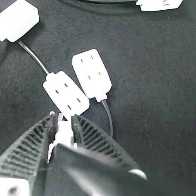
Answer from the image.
Prompt: Can I get the width of the white outlet socket located at <65, 96>? Roughly is fine. Write numbers in words.
Response: thirty millimetres

